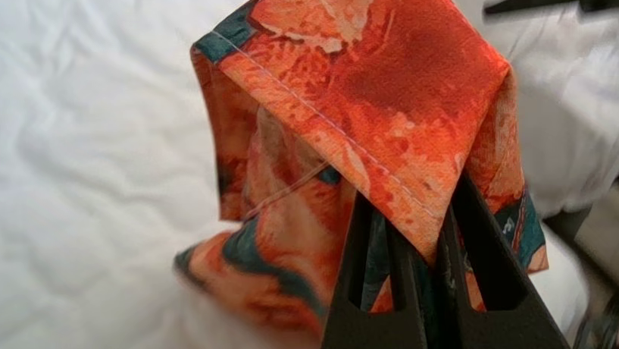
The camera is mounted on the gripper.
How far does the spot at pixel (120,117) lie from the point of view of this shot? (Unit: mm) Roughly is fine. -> 600 mm.
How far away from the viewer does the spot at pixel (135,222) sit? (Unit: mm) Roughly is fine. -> 518 mm.
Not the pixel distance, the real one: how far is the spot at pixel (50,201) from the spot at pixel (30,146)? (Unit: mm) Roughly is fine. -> 75 mm.
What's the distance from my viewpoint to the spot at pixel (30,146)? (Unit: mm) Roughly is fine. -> 546 mm.
